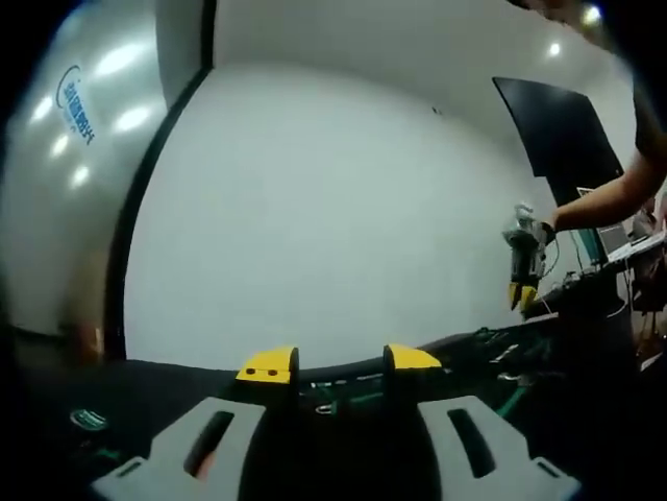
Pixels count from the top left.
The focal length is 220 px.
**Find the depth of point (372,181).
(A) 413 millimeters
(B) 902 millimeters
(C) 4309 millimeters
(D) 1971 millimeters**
(B) 902 millimeters

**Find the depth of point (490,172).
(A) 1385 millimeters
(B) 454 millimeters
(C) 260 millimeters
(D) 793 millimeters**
(A) 1385 millimeters

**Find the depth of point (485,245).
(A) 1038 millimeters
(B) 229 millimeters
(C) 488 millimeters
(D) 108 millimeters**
(A) 1038 millimeters

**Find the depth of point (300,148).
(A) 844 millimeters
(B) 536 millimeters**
(A) 844 millimeters

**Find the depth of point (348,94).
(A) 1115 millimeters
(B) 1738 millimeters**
(A) 1115 millimeters

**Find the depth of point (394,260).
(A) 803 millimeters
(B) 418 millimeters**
(A) 803 millimeters

